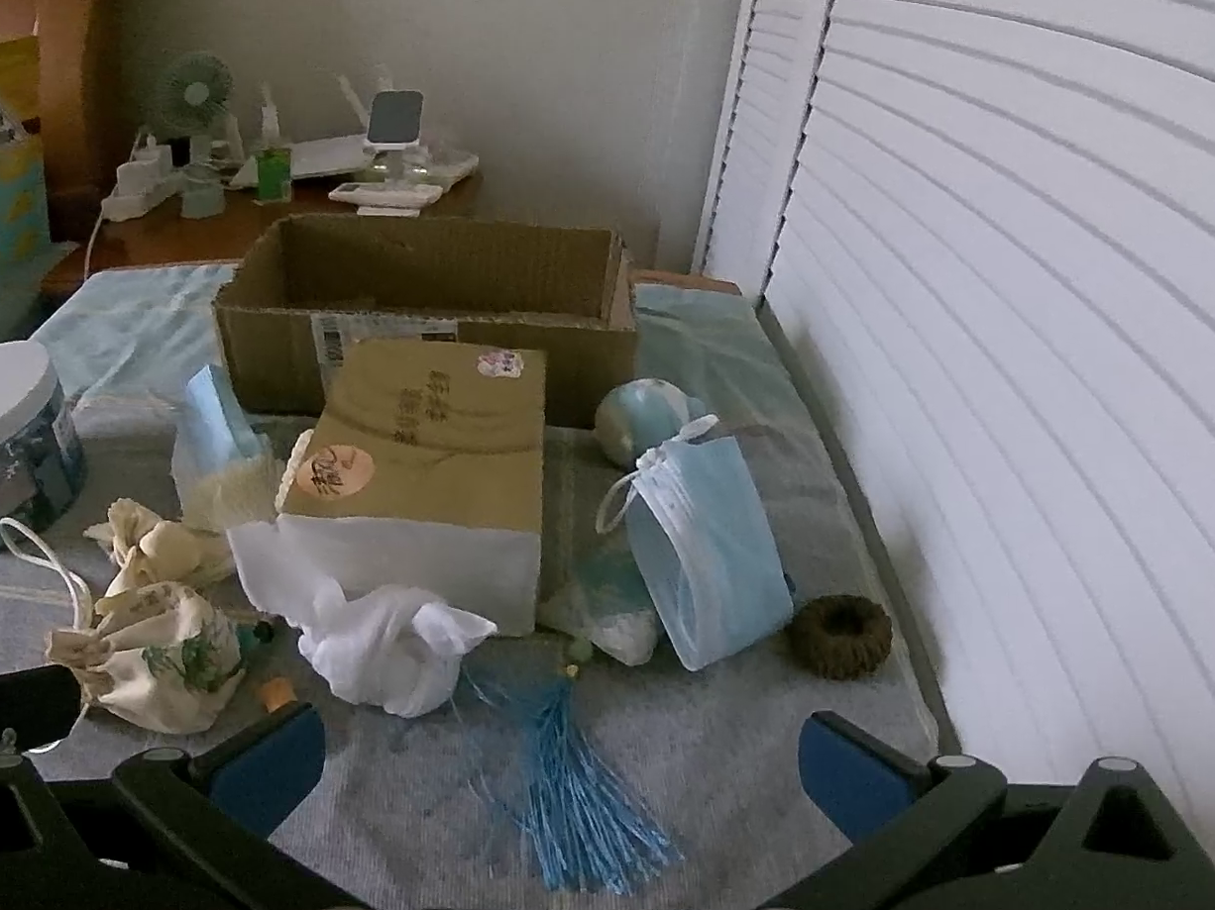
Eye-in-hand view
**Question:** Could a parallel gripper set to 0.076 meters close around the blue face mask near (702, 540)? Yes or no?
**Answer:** yes

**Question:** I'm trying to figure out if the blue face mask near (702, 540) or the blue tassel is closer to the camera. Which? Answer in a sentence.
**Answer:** The blue tassel is nearer the lens.

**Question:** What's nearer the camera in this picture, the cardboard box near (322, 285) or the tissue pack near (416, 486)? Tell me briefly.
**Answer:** The tissue pack, I think.

